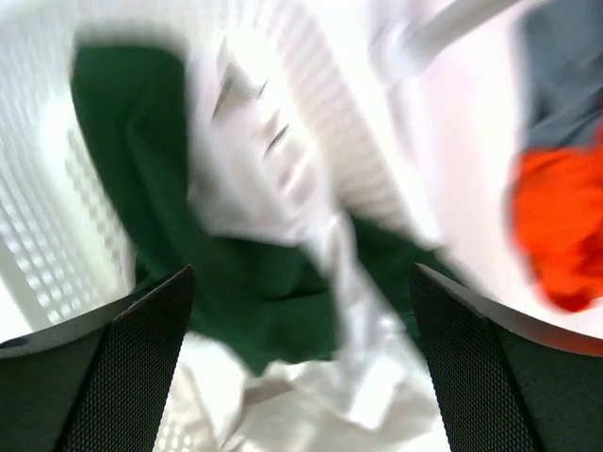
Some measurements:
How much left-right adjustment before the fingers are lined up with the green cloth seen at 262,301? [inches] 0.9 in to the left.
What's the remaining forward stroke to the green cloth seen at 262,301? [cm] About 2.2 cm.
